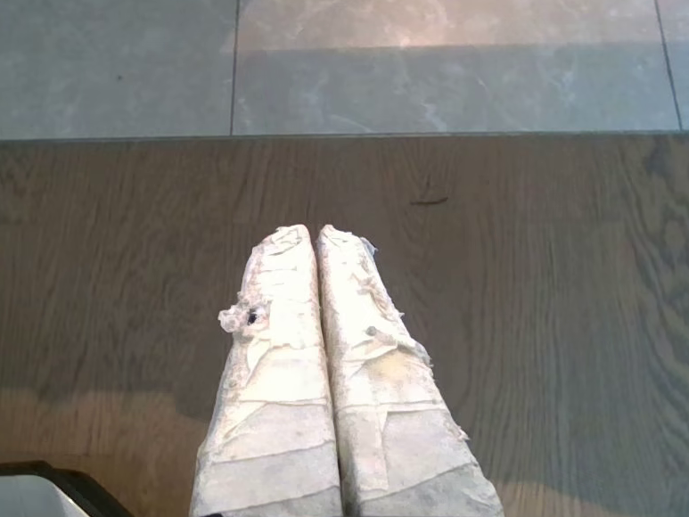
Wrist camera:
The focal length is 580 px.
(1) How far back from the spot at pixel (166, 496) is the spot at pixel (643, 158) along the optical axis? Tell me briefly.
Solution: Just about 16.9 centimeters.
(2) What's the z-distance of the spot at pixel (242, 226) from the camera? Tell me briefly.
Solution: About 78.7 centimeters from the camera.
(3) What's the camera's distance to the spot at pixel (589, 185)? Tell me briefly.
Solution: Approximately 82.8 centimeters.
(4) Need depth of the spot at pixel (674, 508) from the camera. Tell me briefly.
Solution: About 72.4 centimeters.
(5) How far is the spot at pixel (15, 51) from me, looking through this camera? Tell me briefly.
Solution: About 85.6 centimeters from the camera.
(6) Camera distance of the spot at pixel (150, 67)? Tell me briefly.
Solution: About 85.9 centimeters from the camera.
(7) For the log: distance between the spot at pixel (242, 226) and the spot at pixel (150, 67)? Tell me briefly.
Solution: ~30.3 centimeters
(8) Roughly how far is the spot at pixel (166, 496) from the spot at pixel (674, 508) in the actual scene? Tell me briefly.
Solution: Estimated: 60.4 centimeters.
